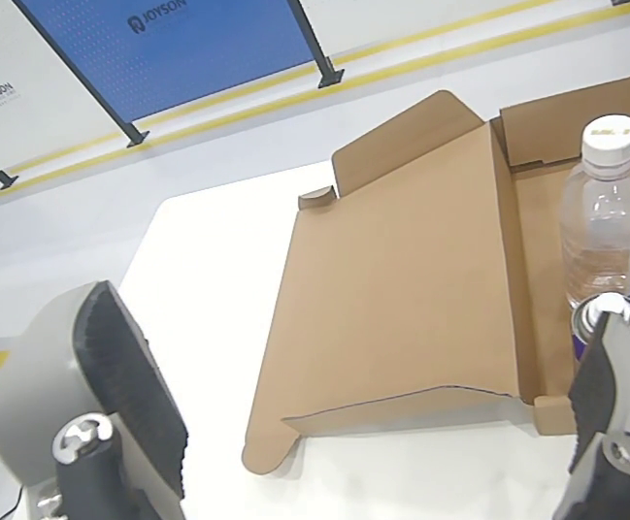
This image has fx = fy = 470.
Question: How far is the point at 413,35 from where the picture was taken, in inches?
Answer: 95.8

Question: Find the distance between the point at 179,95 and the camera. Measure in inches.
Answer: 120.2

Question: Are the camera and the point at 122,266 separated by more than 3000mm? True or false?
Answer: False.

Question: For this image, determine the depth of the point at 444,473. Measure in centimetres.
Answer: 35.2

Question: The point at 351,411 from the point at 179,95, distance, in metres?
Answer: 3.077

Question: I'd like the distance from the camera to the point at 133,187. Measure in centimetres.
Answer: 286.6

